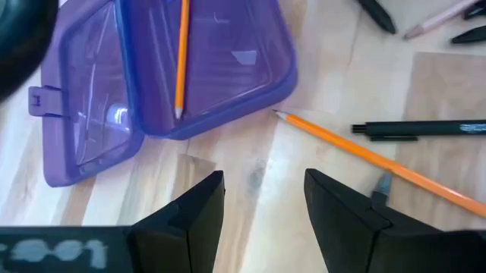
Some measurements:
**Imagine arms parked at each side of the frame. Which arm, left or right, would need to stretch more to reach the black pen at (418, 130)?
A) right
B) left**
B

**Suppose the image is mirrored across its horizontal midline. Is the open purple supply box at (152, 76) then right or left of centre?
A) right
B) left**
B

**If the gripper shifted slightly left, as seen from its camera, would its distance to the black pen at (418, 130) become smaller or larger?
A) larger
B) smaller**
A

